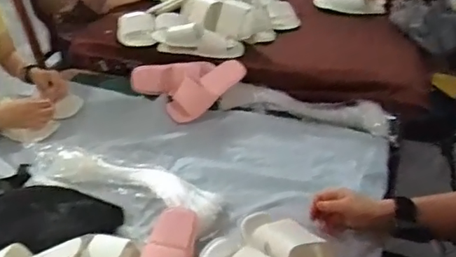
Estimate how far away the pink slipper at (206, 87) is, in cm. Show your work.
Edges: (172, 119), (237, 60)
True size across the line of sight ≈ 22.7 cm
Size in pixels = √((237 - 172)² + (119 - 60)²) = 88 px
Focal length ≈ 530 px
Depth = focal length · true size / size in pixels = 530 · 22.7 / 88 = 136.7 cm
